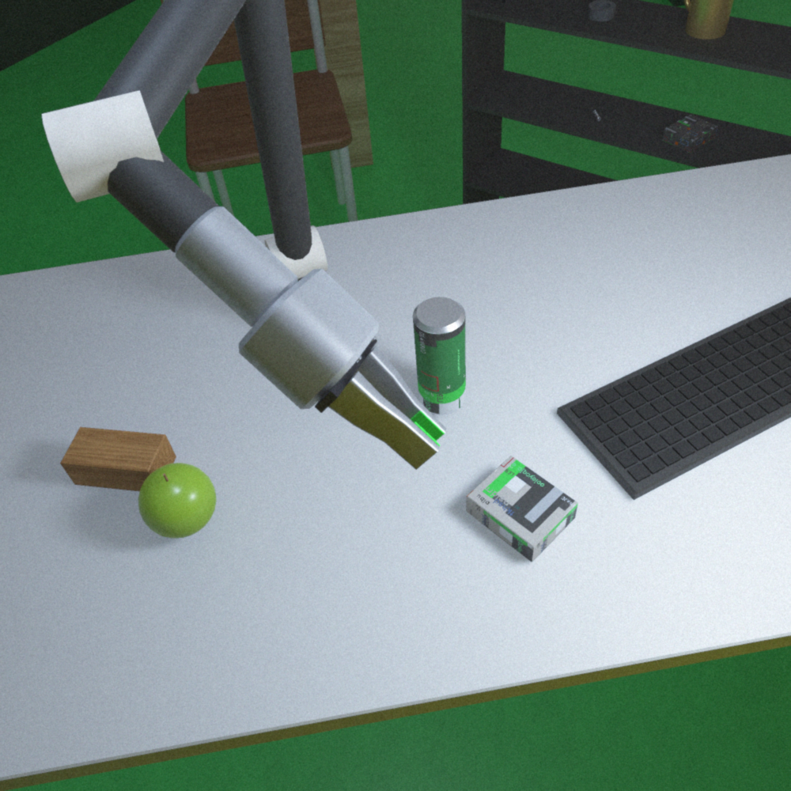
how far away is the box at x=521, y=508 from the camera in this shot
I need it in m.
0.724 m
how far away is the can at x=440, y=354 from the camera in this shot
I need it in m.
0.767 m
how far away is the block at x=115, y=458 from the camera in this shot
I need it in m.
0.783 m
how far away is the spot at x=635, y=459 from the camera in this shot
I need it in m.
0.766 m
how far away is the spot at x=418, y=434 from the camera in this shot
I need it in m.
0.468 m
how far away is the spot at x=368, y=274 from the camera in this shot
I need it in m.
1.011 m
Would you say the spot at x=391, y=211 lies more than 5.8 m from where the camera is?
no
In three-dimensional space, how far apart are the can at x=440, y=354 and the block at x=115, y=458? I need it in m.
0.352 m
